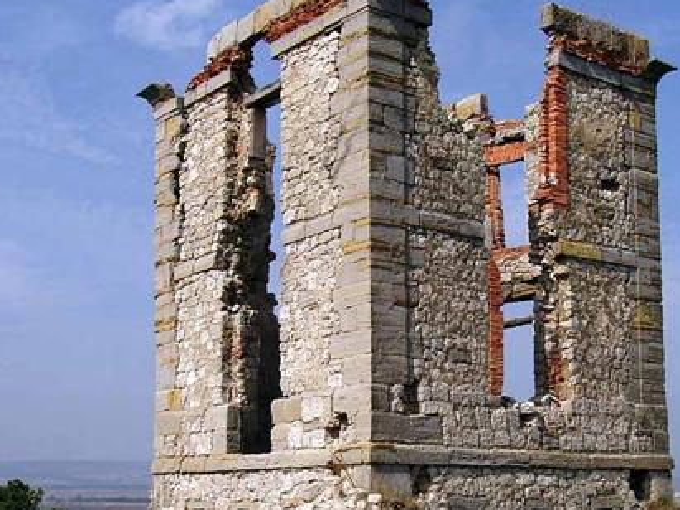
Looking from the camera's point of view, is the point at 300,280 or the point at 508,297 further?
the point at 508,297

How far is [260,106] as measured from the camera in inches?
598

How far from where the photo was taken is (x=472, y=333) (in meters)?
13.1

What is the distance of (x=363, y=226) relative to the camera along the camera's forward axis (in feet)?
41.0

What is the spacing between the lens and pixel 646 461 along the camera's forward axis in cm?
1454

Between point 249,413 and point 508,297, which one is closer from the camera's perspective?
point 249,413

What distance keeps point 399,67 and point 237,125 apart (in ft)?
9.72

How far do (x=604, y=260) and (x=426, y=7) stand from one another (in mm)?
3588

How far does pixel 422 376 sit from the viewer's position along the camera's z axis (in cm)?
1258

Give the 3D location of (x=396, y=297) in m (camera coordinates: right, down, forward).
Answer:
(0.54, 0.41, 12.51)

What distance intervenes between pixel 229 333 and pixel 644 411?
483cm

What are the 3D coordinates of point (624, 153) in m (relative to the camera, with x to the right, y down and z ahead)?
(3.35, -1.20, 15.13)

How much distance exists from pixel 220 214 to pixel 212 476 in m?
3.00

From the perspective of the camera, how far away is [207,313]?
49.7ft

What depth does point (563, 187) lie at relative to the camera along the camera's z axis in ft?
46.9

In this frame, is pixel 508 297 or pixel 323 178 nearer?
pixel 323 178

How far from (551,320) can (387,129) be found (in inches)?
120

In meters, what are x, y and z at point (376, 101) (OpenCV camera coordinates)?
(0.36, -1.51, 12.75)

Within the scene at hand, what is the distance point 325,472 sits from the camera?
41.0ft

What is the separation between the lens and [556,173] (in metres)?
14.3

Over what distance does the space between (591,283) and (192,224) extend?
4830mm
